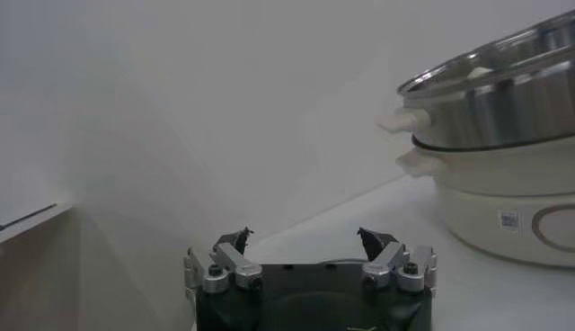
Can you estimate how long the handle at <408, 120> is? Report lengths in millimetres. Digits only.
63
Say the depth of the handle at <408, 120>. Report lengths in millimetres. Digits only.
336
